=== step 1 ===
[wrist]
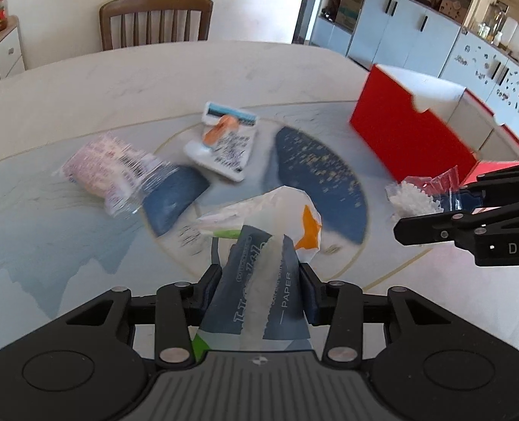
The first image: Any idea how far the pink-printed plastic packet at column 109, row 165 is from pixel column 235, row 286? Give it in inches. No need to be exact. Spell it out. eight inches
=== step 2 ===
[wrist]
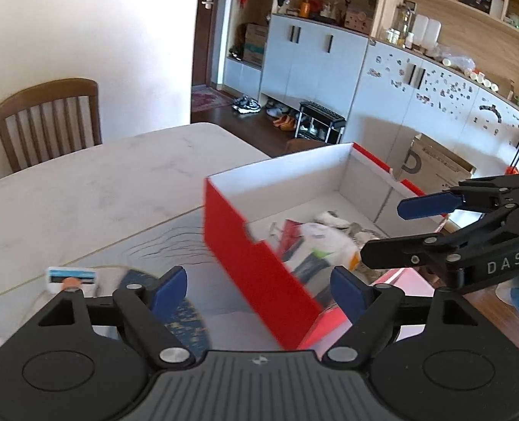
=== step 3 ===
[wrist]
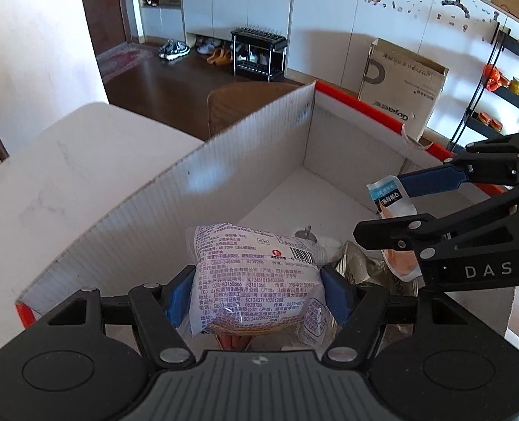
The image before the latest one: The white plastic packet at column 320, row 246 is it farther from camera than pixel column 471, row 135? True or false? false
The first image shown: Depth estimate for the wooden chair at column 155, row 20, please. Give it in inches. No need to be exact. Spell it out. thirty-seven inches
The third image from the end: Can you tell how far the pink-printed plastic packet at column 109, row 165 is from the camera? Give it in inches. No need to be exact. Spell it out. nine inches
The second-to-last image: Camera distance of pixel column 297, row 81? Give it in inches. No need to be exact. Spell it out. ninety-one inches
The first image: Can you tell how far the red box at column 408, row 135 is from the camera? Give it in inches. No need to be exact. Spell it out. thirteen inches
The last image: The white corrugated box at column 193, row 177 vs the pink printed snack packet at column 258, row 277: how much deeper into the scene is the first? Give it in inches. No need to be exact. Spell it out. three inches
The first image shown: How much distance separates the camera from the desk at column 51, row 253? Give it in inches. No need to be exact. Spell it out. eight inches
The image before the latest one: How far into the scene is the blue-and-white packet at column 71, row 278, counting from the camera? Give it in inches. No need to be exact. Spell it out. twelve inches
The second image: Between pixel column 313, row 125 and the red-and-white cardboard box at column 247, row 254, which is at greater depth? pixel column 313, row 125
